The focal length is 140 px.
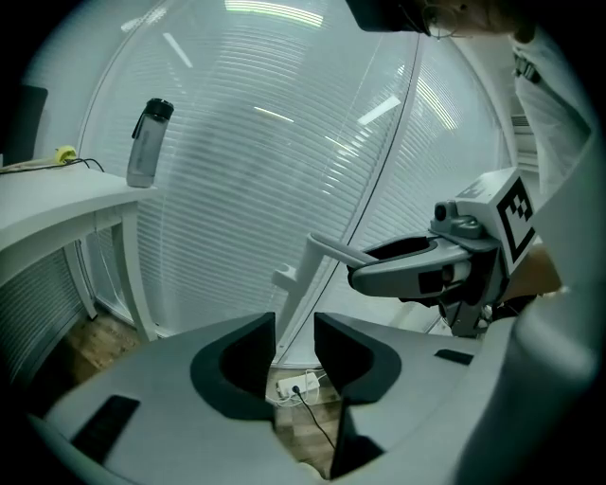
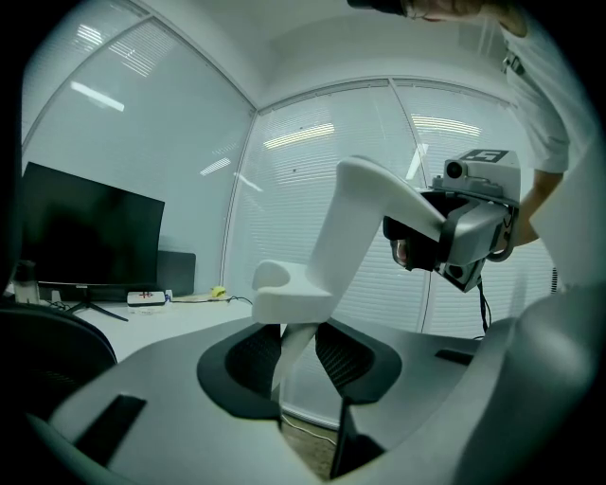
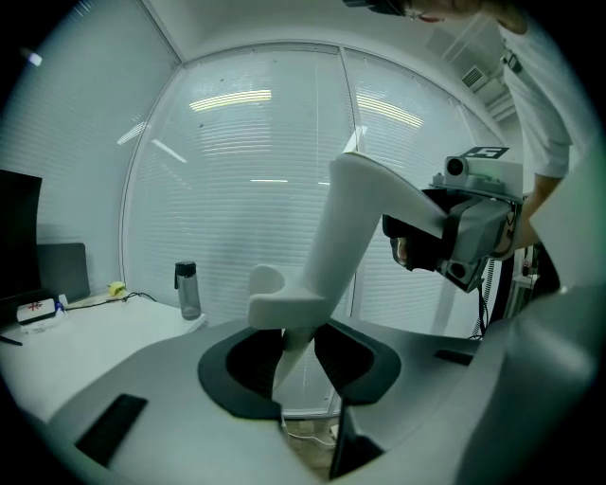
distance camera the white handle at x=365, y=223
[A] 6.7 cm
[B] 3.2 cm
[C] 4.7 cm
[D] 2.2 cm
A
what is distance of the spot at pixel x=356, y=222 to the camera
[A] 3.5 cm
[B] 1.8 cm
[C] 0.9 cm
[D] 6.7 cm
D
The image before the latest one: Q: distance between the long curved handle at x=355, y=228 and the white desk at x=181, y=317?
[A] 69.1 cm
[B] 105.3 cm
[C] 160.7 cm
A
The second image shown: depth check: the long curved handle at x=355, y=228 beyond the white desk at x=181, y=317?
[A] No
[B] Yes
A
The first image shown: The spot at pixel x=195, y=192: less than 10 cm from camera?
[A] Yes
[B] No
B
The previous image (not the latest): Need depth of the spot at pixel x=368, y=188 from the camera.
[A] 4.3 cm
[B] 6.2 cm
B
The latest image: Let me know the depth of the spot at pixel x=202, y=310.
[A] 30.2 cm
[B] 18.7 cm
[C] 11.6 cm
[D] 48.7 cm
D
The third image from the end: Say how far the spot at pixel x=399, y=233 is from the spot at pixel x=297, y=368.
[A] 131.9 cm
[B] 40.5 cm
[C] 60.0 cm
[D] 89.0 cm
D
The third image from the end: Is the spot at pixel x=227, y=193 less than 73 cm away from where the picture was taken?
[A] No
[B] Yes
B
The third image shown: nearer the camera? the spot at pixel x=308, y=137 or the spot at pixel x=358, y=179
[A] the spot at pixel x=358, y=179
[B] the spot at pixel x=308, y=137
A
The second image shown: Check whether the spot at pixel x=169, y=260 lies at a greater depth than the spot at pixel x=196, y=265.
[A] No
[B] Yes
A
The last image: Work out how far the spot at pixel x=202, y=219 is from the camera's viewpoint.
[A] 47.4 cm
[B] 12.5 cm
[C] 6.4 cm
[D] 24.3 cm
A
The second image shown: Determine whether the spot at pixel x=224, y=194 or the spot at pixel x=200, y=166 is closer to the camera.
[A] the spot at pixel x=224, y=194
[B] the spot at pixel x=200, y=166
B
